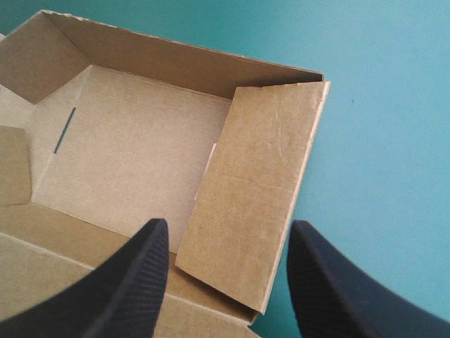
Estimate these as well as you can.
Could you tell me how far to the left or right the box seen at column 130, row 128 is from the fingers? Tell me briefly.
Something like 4.4 inches left.
What's the camera depth reading for the box? Answer in a sentence.
That's 15.9 inches.
